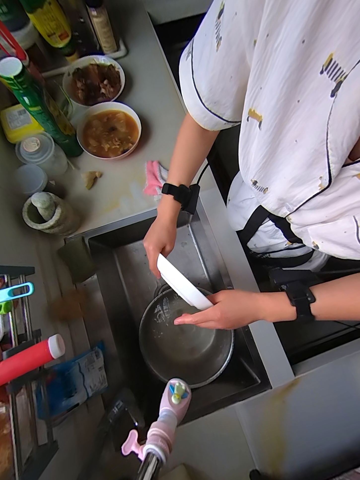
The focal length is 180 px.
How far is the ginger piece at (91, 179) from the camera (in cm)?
59.3
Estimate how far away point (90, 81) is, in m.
0.614
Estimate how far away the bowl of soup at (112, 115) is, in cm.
62.0
